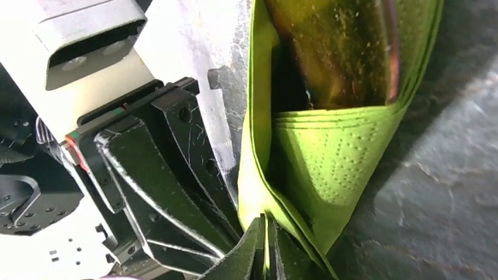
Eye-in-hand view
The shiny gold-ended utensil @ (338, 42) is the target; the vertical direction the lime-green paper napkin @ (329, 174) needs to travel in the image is up.
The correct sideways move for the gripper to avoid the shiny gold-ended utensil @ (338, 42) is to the left.
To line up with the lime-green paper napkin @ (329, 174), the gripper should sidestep right.
